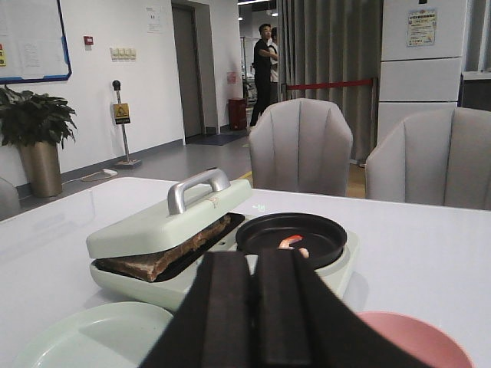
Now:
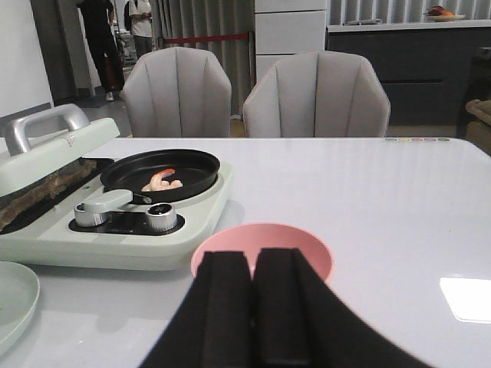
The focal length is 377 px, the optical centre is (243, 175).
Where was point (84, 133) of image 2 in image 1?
[225, 194]
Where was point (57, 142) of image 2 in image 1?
[205, 204]
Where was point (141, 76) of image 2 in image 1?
[266, 125]
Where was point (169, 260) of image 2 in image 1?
hidden
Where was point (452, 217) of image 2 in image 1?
out of view
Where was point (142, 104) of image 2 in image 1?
[264, 151]
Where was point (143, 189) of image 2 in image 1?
hidden
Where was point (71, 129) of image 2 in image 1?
[215, 191]
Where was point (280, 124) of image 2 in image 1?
[405, 183]
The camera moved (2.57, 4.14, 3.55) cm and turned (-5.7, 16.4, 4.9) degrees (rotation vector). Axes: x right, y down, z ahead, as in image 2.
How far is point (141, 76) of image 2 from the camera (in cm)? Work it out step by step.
Same point in image 1: (266, 125)
Lens distortion: small
With the camera's turn undone = (266, 125) rotated by (5.7, -16.4, -4.9) degrees = (150, 87)
Parallax in y = 87 − 76 = 11 px
Pixels from centre = 87 − 175 = -88 px
Depth = (focal length × move down − pixels from centre × move ahead) / parallax = (377 × 4.14 − (-88) × 3.55) / 11 = (1560.78 − (-312.4)) / 11 = 1873.18 / 11 = 170.3 cm
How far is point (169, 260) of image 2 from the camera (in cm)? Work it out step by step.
Same point in image 1: hidden, so can't triangulate
Estimated depth ≈ 39.5 cm
